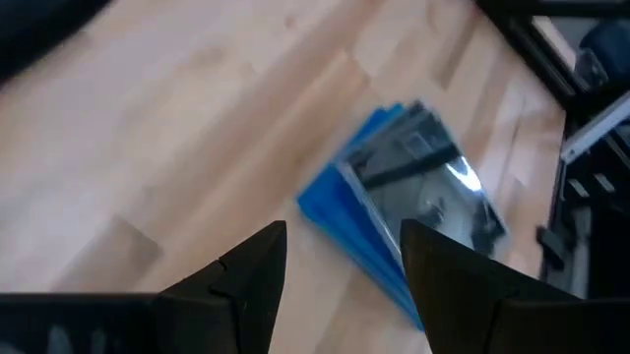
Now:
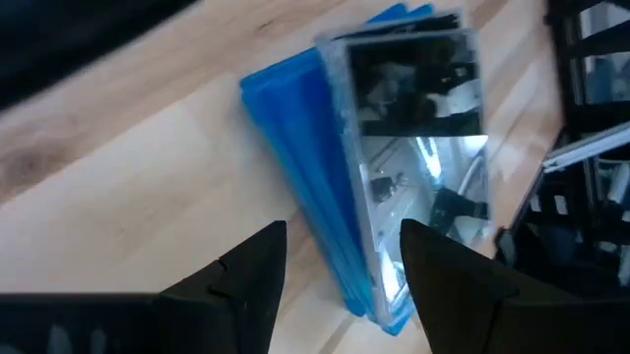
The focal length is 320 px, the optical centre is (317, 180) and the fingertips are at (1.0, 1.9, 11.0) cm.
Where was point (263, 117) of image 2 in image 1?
[316, 216]
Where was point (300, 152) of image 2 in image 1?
[344, 230]
